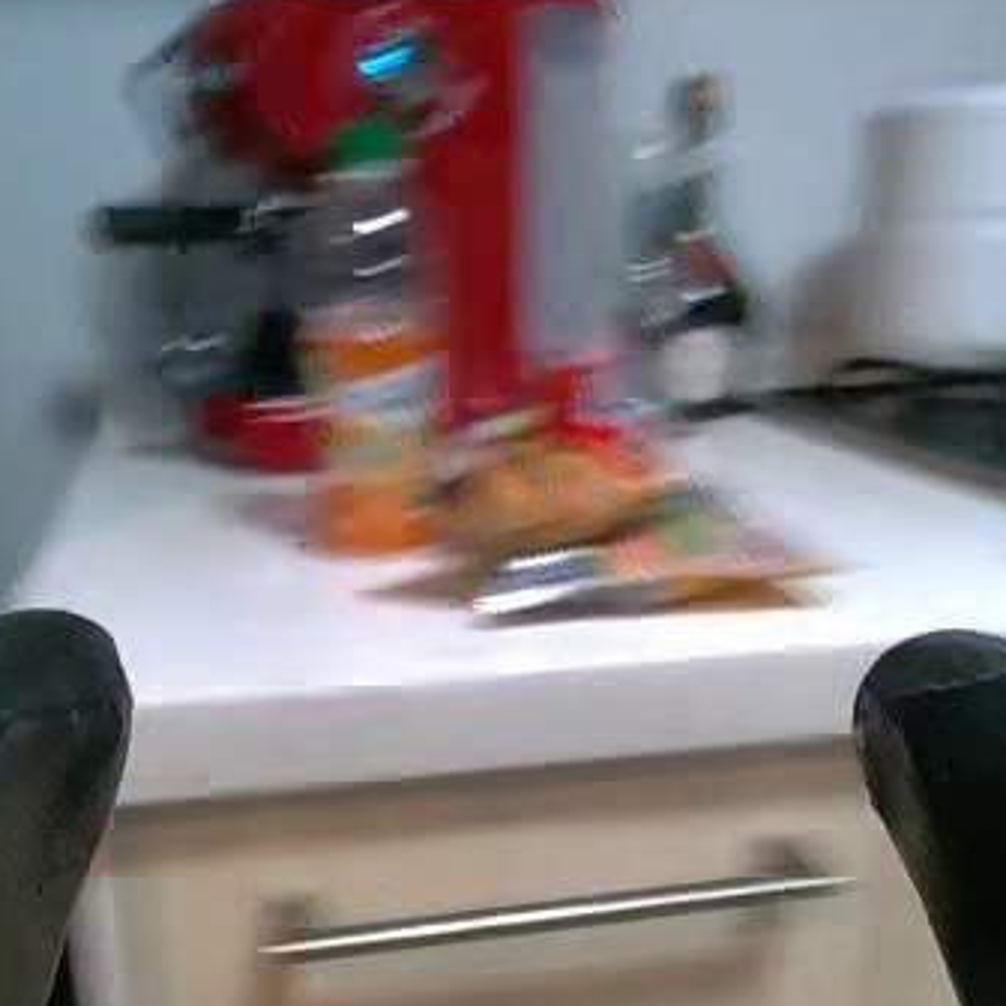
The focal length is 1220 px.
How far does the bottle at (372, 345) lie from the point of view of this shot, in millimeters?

496 mm

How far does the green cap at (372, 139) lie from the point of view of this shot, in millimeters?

500 mm

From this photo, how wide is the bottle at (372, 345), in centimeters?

6 cm

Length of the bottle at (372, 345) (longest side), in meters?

0.18 m

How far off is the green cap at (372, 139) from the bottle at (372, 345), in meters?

0.09 m

